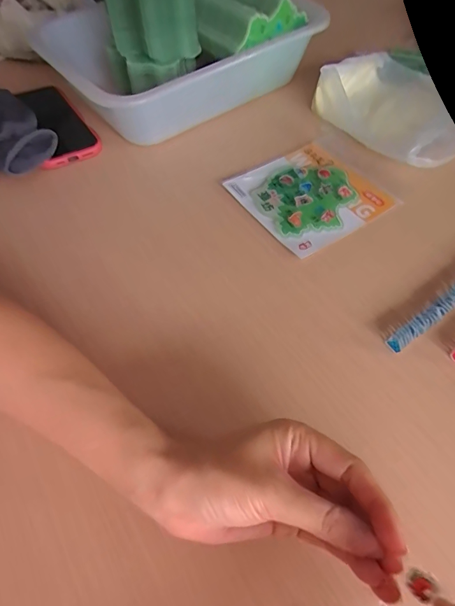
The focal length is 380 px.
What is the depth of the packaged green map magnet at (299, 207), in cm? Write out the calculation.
Opposite edges: (223, 181), (398, 201)
Actual size ≈ 19.1 cm
Size in the image = √((398 − 223)² + (201 − 181)²) = 176 px
Distance = focal length × actual size ÷ size in the image = 380 × 19.1 ÷ 176 = 41.2 cm
